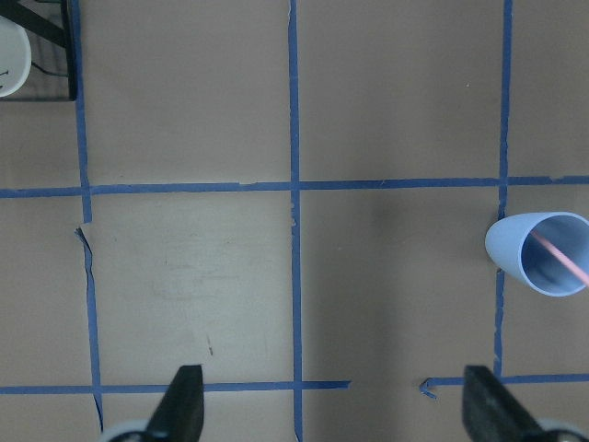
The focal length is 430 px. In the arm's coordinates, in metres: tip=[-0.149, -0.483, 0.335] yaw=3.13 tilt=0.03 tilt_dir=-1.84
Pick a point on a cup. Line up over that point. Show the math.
Cup: at (512, 248)
Where the gripper would land: (306, 248)
Error right in the picture ≈ 0.204 m
Error up in the picture ≈ 0.009 m
Picture right, in the arm's axes = (cos(yaw), sin(yaw)) = (cos(3.13), sin(3.13)) = (-1.000, 0.012)
Picture up, in the arm's axes = (-sin(yaw), cos(yaw)) = (-0.012, -1.000)
Move = error right × picture right + error up × picture up = 0.204 × (-1.000, 0.012) + 0.009 × (-0.012, -1.000) = (-0.204, -0.007) m
Goal = tip + move = (-0.149, -0.483) + (-0.204, -0.007) = (-0.353, -0.490) m
Length of the move = √((-0.204)² + (-0.007)²) = 0.204 m
Already lined up (within 0.02 m)? 0.204 ≥ 0.02, so no
